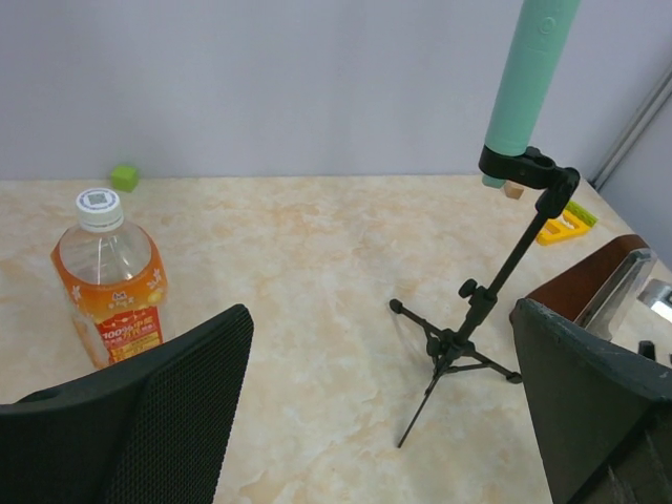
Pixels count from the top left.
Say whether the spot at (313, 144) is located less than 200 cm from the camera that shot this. yes
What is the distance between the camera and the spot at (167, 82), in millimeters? 592 mm
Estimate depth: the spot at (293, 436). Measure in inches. 18.3 in
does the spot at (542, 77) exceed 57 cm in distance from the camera no
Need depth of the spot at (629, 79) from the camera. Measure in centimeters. 78.7 cm
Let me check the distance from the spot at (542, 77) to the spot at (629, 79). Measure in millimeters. 672 mm
